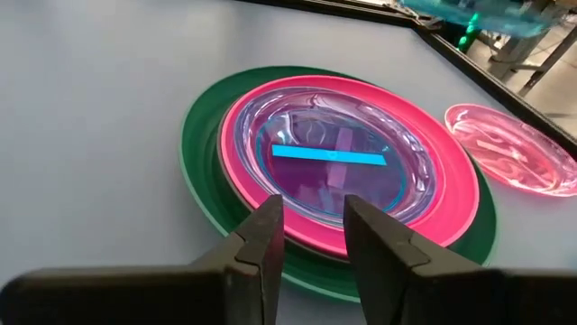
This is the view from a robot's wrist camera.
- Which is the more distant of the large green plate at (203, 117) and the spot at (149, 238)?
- The farther one is the large green plate at (203, 117).
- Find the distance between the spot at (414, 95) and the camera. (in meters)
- That's 0.410 meters.
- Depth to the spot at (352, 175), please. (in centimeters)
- Roughly 22.5 centimeters.
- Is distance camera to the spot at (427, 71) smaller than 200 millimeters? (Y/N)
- N.
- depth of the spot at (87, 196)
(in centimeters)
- 19.4 centimeters or so.
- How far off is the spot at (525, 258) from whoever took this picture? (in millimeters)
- The depth is 240 millimeters.
